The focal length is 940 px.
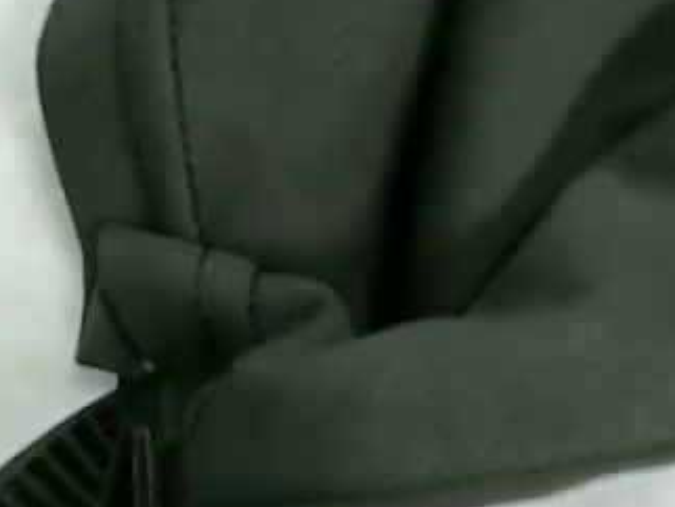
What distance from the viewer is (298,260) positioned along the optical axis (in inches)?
4.50

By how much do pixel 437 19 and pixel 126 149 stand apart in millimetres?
40

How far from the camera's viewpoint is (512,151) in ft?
0.357

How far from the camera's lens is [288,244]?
113mm

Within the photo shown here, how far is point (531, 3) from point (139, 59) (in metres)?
0.044

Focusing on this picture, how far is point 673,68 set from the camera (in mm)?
112

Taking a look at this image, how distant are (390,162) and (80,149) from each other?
39 millimetres

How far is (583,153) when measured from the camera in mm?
112

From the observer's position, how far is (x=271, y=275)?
0.113 metres

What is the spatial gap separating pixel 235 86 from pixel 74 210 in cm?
3.1

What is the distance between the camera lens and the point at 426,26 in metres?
0.107

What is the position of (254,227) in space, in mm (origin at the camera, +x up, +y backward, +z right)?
(3, -112, -10)

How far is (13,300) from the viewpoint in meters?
0.130

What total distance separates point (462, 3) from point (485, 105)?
12 millimetres

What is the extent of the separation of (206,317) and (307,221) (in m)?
0.017

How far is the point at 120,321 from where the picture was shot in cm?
12.0

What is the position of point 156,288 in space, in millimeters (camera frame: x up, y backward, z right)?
(-4, -114, -22)

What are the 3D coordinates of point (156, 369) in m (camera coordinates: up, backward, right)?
(-0.015, -0.120, -0.023)
